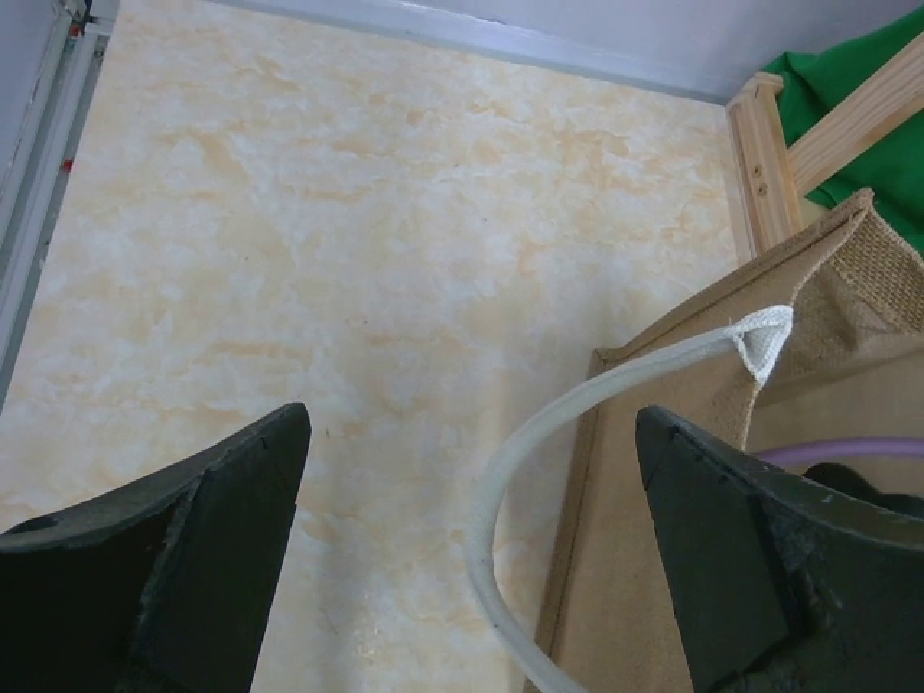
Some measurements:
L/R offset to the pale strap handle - Right by 4 in
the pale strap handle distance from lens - 9 in
